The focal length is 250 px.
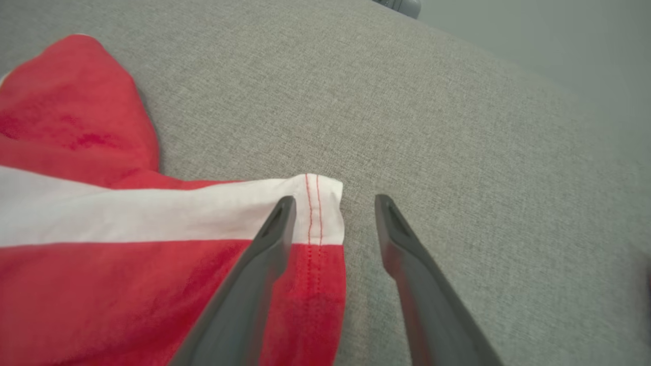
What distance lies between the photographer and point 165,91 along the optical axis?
0.152m

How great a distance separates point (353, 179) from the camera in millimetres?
143

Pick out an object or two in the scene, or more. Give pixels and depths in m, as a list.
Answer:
- garment (101, 284): 0.089 m

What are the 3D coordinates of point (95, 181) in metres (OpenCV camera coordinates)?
(-0.103, 0.000, 0.109)

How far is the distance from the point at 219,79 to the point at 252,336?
5.99 inches

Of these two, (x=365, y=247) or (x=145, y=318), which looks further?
(x=365, y=247)

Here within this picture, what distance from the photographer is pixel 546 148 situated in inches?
7.04

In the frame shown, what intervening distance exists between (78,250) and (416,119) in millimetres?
189

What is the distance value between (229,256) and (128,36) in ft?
0.573

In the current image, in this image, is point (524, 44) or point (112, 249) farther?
point (524, 44)

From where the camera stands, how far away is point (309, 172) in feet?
0.461

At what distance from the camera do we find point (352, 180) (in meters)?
0.142

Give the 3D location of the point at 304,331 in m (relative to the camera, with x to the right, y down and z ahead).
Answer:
(-0.008, 0.062, 0.103)

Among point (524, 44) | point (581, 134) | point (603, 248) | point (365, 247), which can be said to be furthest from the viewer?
point (524, 44)

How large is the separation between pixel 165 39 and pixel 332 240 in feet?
0.585

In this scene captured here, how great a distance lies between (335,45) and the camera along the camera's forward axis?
0.625 ft

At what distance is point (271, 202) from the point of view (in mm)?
113

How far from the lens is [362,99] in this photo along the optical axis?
0.555 feet
